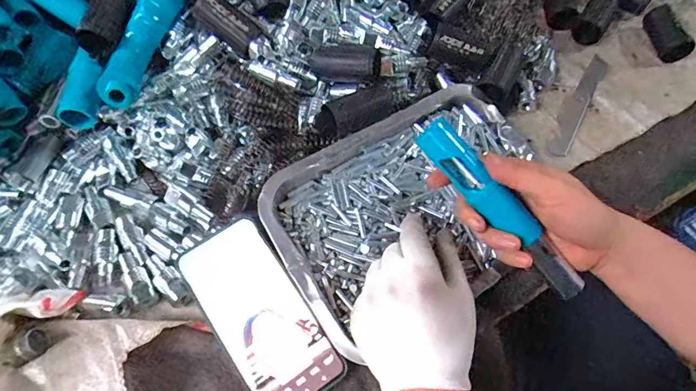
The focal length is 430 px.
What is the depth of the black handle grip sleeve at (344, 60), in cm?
42.3
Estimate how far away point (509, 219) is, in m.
0.33
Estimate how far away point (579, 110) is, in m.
0.47
